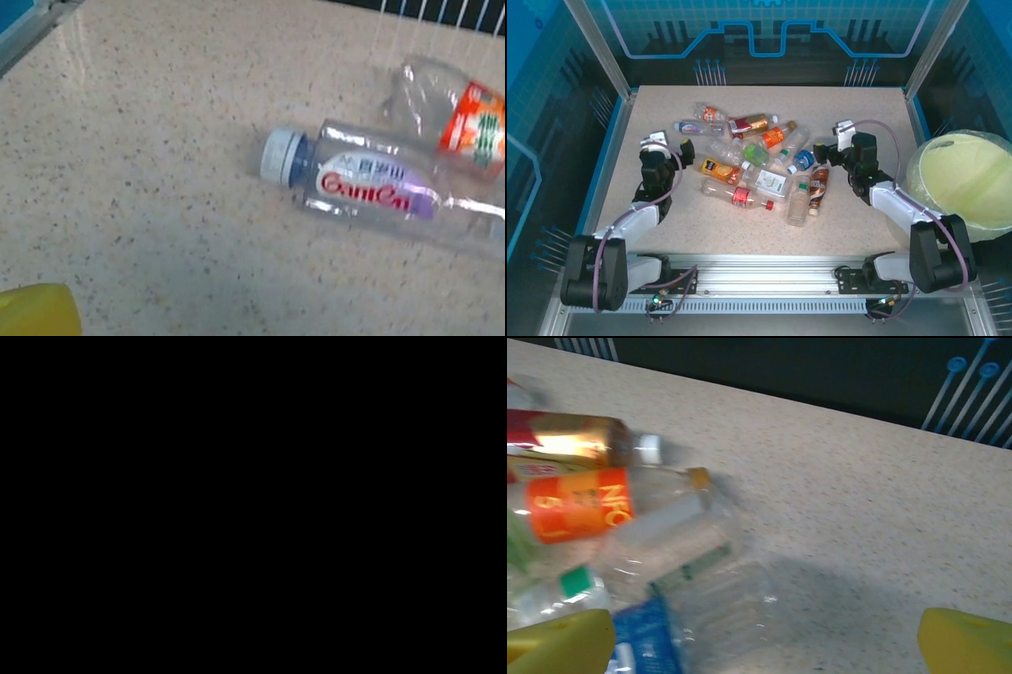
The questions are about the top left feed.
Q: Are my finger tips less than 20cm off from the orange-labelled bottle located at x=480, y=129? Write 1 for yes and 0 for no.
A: 0
